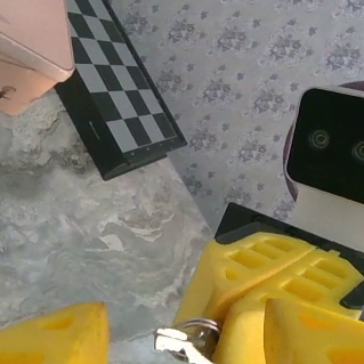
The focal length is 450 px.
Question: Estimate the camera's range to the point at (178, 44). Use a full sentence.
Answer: From where the picture was taken, the point at (178, 44) is about 0.740 metres away.

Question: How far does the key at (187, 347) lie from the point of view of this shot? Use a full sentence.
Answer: In this image, the depth of the key at (187, 347) is roughly 0.114 metres.

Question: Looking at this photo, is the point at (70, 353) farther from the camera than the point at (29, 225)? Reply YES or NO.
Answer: NO

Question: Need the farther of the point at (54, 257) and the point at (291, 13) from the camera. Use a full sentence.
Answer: Measured from the camera, the farther of the point at (54, 257) and the point at (291, 13) is the point at (291, 13).

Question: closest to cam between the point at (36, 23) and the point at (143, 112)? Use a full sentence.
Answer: Between the point at (36, 23) and the point at (143, 112), the lens is nearest to the point at (36, 23).

